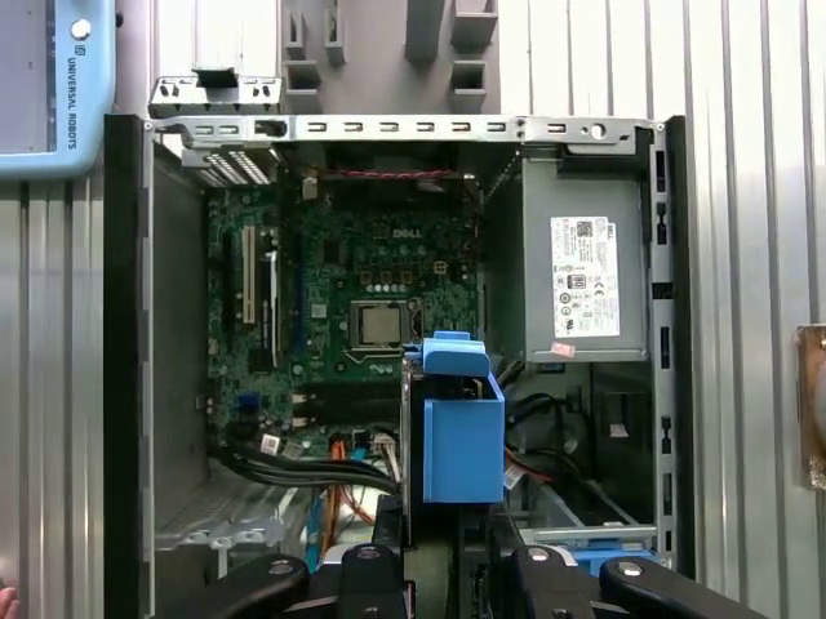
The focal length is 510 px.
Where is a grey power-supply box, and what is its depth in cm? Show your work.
Position in the image: (565, 252)
Opposite edges: (567, 174), (567, 361)
Size in pixels = 361 - 174 = 187 px
True size: about 12.1 cm
Distance = focal length * true size / size in pixels = 510 * 12.1 / 187 = 33.0 cm
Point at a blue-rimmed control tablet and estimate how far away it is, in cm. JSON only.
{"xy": [56, 41], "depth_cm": 43.8}
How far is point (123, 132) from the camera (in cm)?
30.4
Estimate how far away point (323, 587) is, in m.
0.10
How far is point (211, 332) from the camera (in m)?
0.46
